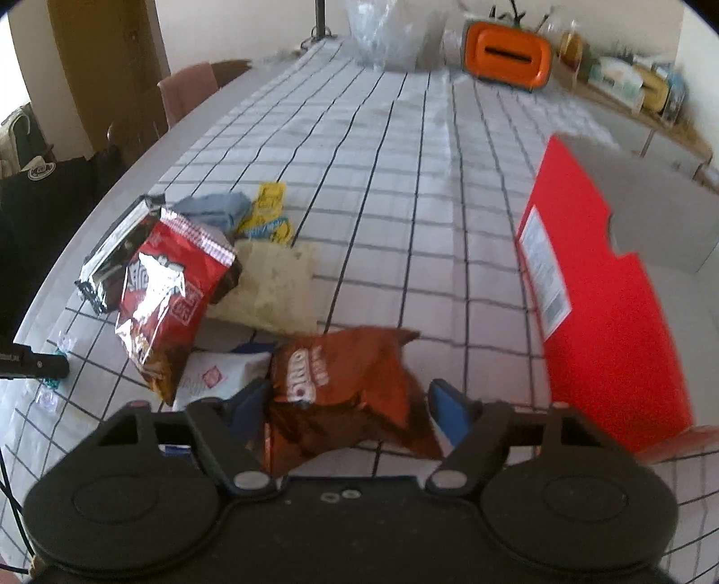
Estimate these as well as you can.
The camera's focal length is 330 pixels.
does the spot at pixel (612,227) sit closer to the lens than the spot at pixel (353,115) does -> yes
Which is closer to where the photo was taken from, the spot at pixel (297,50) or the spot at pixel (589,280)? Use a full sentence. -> Of the two, the spot at pixel (297,50) and the spot at pixel (589,280), the one nearest the camera is the spot at pixel (589,280).
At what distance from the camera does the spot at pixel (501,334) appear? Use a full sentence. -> In camera coordinates, the spot at pixel (501,334) has a depth of 217 mm.
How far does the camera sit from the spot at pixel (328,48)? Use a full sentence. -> Along the camera's viewing axis, the spot at pixel (328,48) is 671 mm out.
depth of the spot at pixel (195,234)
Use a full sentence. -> The z-distance from the camera to the spot at pixel (195,234) is 192 mm.
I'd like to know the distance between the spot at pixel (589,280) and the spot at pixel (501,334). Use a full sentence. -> Measured point to point, the spot at pixel (589,280) and the spot at pixel (501,334) are 78 mm apart.
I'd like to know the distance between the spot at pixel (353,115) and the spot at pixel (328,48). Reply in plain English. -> Straight-line distance, the spot at pixel (353,115) to the spot at pixel (328,48): 469 mm.
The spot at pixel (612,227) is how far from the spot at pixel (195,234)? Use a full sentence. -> The spot at pixel (612,227) lies at a distance from the spot at pixel (195,234) of about 243 mm.
